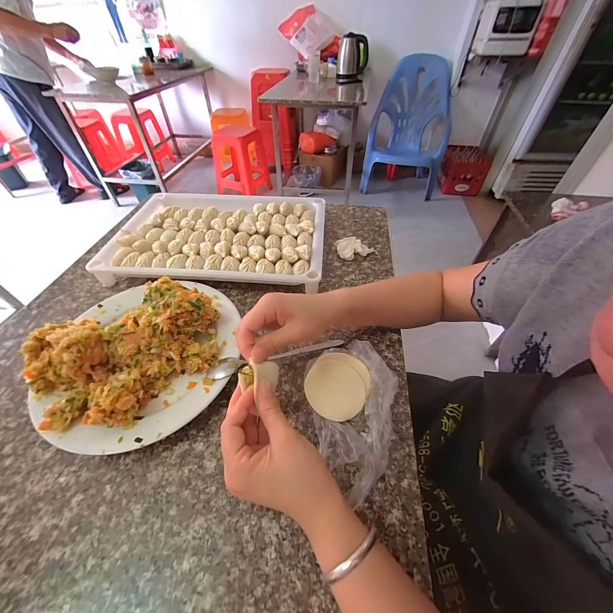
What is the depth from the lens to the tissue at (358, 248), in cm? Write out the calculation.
Edge pixels: (339, 257), (373, 248)
Physical size parallel to the image plane ≈ 6.6 cm
Size in the image = √((373 − 339)² + (257 − 248)²) = 35 px
Focal length ≈ 270 px
Depth = focal length × physical size ÷ size in the image = 270 × 6.6 ÷ 35 = 50.9 cm
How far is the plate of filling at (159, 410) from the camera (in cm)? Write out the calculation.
Edge pixels: (35, 429), (233, 304)
Physical size parallel to the image plane ≈ 30.0 cm
Size in the image = √((233 − 35)² + (429 − 304)²) = 234 px
Depth = focal length × physical size ÷ size in the image = 270 × 30.0 ÷ 234 = 34.6 cm
